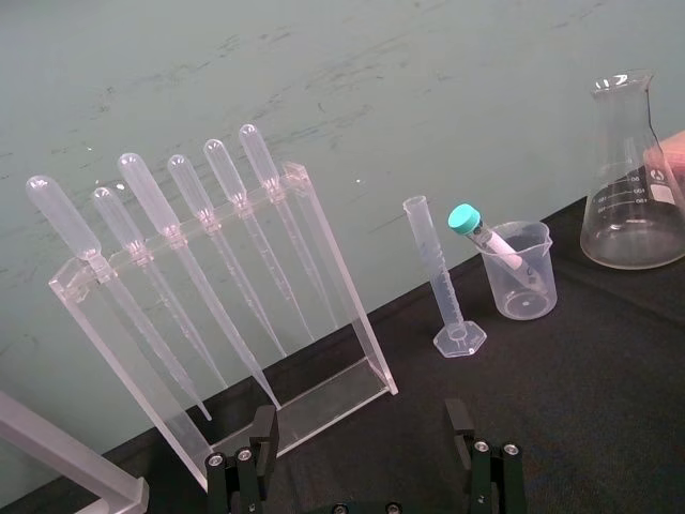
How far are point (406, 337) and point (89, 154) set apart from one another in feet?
1.461

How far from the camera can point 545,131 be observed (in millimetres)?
714

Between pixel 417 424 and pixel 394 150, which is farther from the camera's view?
pixel 394 150

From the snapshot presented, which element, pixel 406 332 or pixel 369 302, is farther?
pixel 369 302

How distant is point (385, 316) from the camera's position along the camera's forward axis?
16.03 inches

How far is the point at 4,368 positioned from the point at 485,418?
62.3 cm

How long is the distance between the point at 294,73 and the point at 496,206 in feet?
1.301

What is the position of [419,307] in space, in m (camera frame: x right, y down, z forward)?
(0.068, 0.047, 0.397)

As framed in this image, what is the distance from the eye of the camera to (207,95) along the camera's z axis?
53.8 centimetres

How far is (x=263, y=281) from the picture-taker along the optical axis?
2.043 feet

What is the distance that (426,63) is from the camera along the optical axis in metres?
0.612

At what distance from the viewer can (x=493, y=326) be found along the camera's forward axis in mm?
334

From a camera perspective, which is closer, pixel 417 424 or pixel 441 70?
pixel 417 424

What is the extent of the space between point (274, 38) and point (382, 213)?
0.943ft

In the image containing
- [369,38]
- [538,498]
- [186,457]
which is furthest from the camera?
[369,38]

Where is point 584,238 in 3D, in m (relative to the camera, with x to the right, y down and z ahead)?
(0.203, -0.016, 0.358)

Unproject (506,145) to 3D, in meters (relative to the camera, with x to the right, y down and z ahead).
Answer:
(0.265, -0.185, 0.698)

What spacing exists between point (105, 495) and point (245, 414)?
113mm

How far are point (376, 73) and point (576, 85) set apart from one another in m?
0.361

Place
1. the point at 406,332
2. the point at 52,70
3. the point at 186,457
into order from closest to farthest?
the point at 186,457 < the point at 406,332 < the point at 52,70

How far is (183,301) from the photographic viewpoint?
596mm

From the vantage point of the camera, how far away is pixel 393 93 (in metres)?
0.610

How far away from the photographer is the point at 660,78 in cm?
74.6
